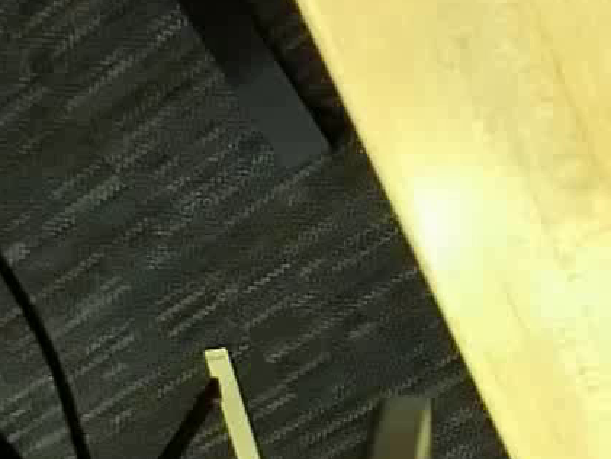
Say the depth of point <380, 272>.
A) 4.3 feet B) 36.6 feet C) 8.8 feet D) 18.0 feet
A
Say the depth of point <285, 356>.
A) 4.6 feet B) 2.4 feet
A
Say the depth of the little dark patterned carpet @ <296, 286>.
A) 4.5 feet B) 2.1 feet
A
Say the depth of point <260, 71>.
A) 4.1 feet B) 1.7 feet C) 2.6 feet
A
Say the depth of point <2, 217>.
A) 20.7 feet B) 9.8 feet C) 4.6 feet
C
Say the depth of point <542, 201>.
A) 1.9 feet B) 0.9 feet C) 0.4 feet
B
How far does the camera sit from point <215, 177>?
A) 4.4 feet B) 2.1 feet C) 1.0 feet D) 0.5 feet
A
